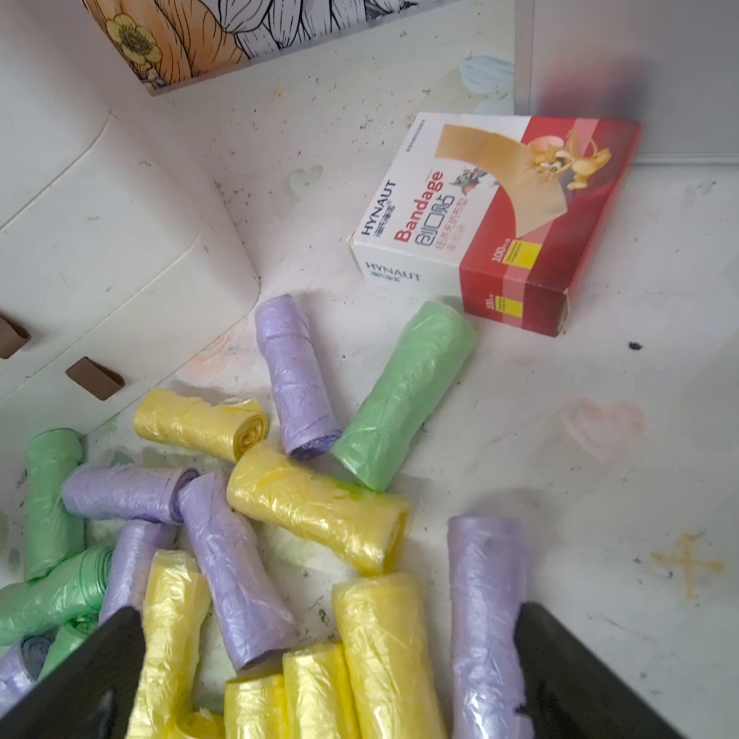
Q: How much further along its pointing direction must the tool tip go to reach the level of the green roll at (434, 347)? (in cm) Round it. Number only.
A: 16
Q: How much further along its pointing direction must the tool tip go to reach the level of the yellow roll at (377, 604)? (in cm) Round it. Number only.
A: 7
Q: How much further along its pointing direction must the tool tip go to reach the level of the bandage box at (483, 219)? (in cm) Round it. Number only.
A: 19
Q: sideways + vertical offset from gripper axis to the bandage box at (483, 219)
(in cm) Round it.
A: right 9 and up 6
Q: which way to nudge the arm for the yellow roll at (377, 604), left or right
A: right
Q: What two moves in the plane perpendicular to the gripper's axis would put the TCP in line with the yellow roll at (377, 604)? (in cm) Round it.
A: right 2 and down 9
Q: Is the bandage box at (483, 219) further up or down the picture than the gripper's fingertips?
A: up
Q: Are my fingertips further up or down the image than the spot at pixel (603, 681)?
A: up
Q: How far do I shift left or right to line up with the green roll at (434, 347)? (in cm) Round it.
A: right 6
